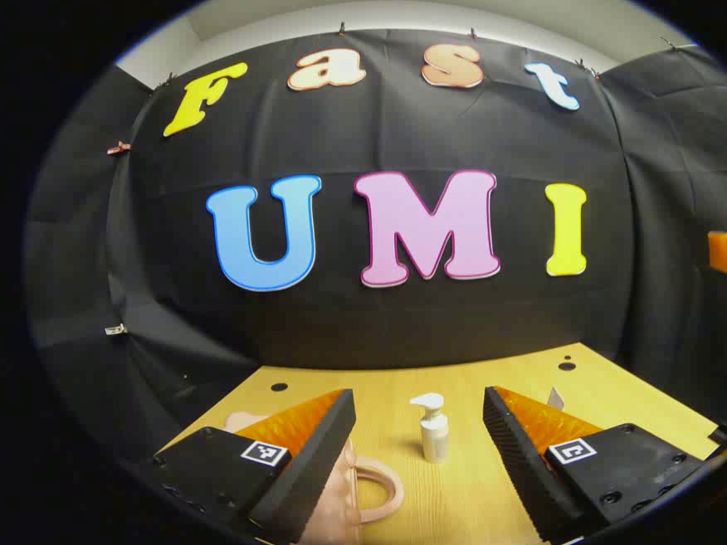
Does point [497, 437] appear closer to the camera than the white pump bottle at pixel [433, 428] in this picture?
yes

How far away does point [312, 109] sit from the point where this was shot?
656mm

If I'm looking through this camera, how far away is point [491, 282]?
632mm

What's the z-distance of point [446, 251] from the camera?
644mm

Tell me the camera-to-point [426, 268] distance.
633mm

